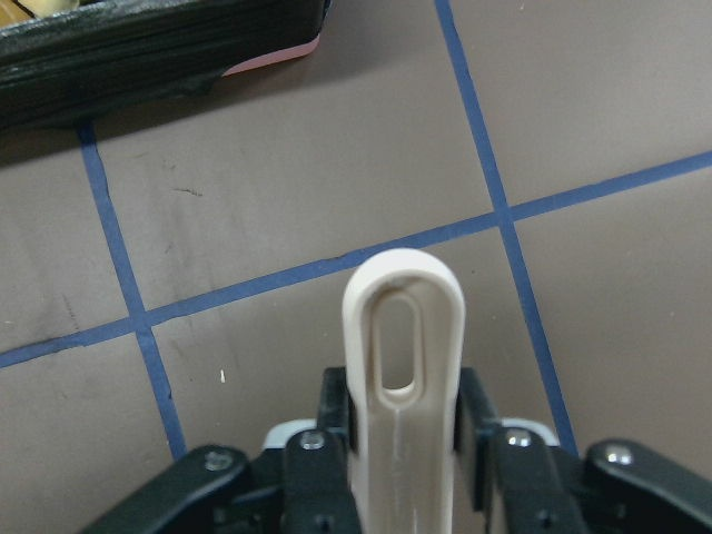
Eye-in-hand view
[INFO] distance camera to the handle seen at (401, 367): 330 mm
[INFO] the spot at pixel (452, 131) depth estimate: 334 mm
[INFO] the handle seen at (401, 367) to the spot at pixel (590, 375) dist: 123 mm
